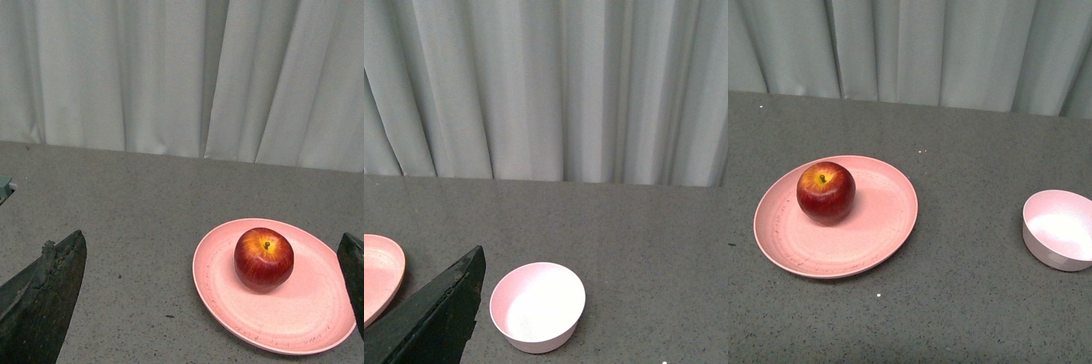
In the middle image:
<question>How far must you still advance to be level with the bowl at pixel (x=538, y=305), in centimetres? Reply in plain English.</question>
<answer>The approach-axis offset between the TCP and the bowl at pixel (x=538, y=305) is 21.1 cm.</answer>
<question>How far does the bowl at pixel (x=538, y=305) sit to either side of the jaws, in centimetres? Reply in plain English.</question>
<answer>To be in line with the bowl at pixel (x=538, y=305), the fingertips should slide 6.6 cm left.</answer>
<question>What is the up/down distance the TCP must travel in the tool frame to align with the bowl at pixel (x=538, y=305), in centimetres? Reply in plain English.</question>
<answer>The TCP, moving up or down in the tool frame to center on the bowl at pixel (x=538, y=305), needs to go 29.4 cm down.</answer>
